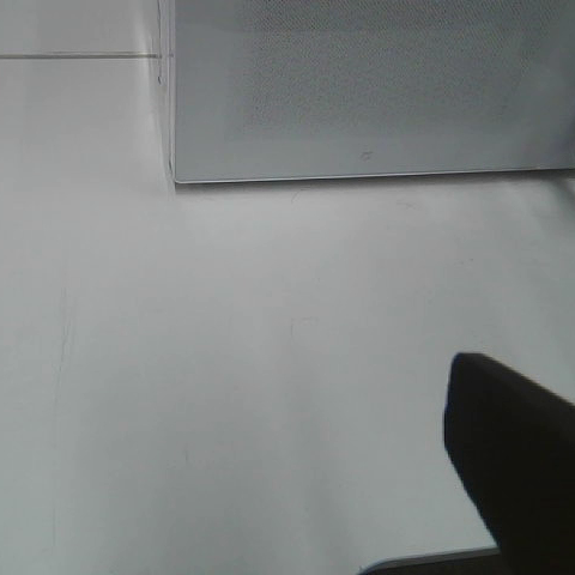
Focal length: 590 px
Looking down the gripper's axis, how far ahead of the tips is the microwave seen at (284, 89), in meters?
0.385
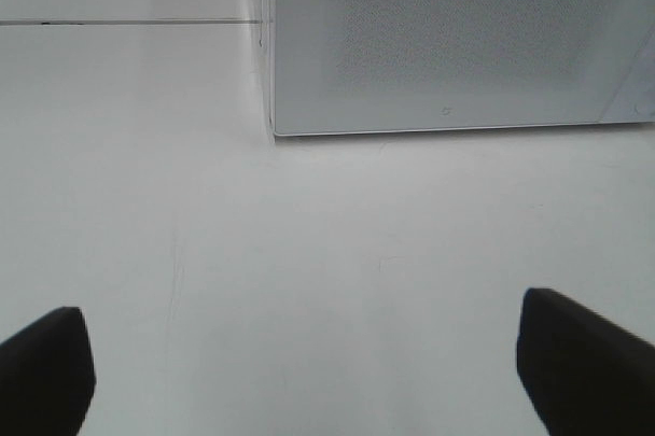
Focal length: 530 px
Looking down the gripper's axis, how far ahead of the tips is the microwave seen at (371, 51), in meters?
0.385
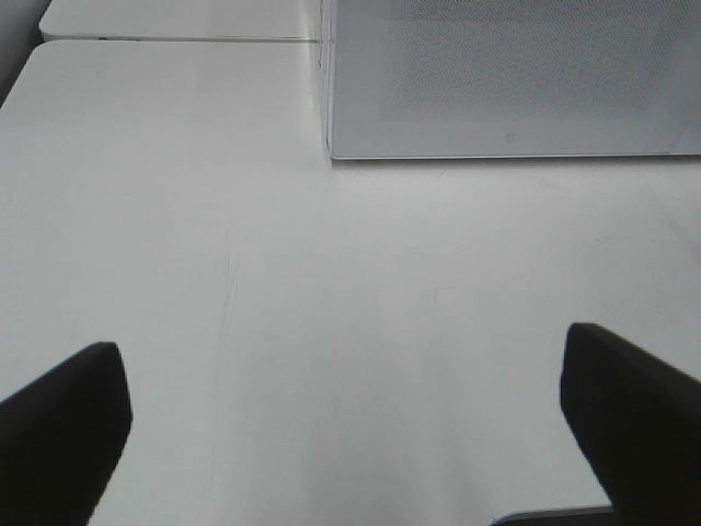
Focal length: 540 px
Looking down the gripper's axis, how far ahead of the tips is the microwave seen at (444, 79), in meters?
0.381
